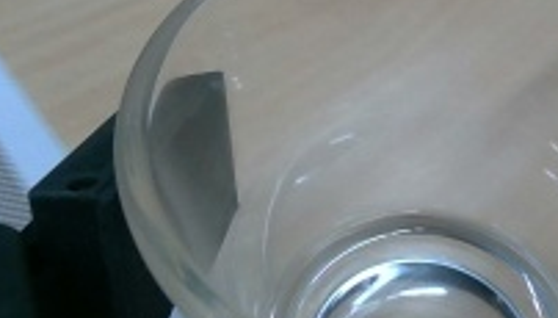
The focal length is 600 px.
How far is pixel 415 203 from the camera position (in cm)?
13.5

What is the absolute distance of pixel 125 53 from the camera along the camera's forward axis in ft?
0.758

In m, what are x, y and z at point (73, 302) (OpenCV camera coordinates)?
(-0.023, 0.016, 0.076)

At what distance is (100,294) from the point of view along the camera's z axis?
74 mm

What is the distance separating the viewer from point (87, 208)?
2.74 inches

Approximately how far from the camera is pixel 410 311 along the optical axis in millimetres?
121

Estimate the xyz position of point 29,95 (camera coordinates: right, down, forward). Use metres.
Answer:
(-0.085, -0.023, 0.222)

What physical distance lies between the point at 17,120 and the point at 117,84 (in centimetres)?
3.3

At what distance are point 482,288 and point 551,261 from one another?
16 millimetres

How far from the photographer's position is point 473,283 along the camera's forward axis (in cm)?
12.2

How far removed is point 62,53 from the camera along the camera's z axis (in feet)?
0.769

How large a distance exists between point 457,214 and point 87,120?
132 mm

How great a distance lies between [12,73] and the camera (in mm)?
230

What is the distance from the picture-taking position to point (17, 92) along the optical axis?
223 mm

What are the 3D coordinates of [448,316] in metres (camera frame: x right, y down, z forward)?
(0.034, 0.031, 0.118)
